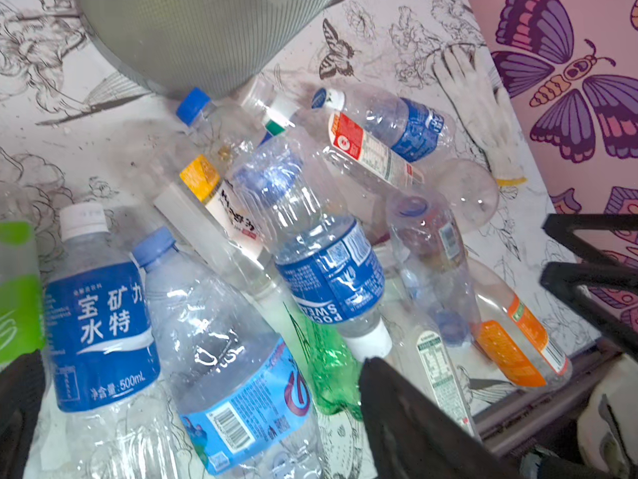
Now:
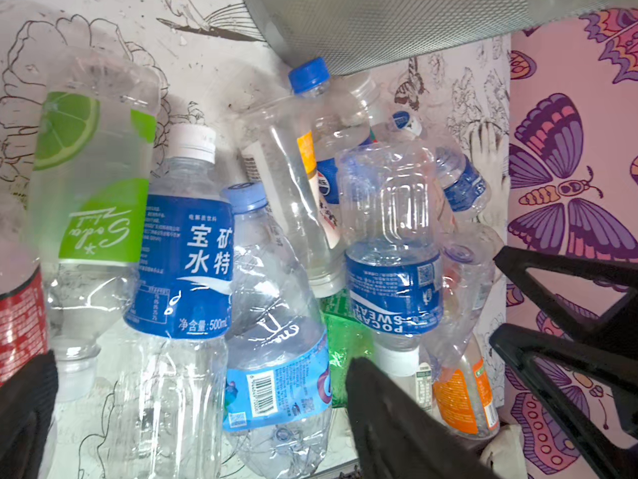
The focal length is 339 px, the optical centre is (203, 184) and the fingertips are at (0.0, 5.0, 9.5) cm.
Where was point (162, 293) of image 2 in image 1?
[69, 371]
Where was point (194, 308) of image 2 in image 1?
[98, 376]
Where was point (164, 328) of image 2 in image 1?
[80, 403]
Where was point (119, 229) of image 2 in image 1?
[6, 331]
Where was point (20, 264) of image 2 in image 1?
out of view
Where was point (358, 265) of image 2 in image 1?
[280, 267]
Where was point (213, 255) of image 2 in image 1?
[106, 319]
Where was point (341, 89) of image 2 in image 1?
[230, 103]
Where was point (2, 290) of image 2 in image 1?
out of view
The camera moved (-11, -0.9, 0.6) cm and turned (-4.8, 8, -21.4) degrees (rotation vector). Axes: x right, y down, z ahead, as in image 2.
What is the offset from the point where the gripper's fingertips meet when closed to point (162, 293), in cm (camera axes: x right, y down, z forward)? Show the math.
In image 1: (69, 371)
Lens distortion: small
Without the rotation = (69, 371) rotated by (4.8, -8, 21.4) degrees = (-41, 277)
Shift in x = -41 - 162 = -203 px
Pixels from centre = -41 - 203 = -244 px
Depth = (focal length * move right - pixels from centre * move ahead) / shift = (339 * (-11) - (-244) * 0.6) / (-203) = (-3729 - (-146.4)) / (-203) = -3582.6 / (-203) = 17.6 cm
Right of the camera: about -2.1 cm
Down from the camera: about 5.3 cm
Offset = (right, down, depth) - fingertips = (-2.1, 5.3, 17.6) - (0.0, 5.0, 9.5) = (-2.1, 0.3, 8.1) cm
Is that point where the fingertips would close? no
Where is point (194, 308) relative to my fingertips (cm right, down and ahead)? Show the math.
In image 1: (98, 376)
Lens distortion: small
Without the rotation = (98, 376) rotated by (4.8, -8, 21.4) degrees = (-12, 291)
Shift in x = -12 - 194 = -206 px
Pixels from centre = -12 - 203 = -215 px
Depth = (focal length * move right - pixels from centre * move ahead) / shift = (339 * (-11) - (-215) * 0.6) / (-206) = (-3729 - (-129)) / (-206) = -3600 / (-206) = 17.5 cm
Right of the camera: about -0.5 cm
Down from the camera: about 6.0 cm
Offset = (right, down, depth) - fingertips = (-0.5, 6.0, 17.5) - (0.0, 5.0, 9.5) = (-0.5, 1.0, 8.0) cm
Is that point where the fingertips would close? no
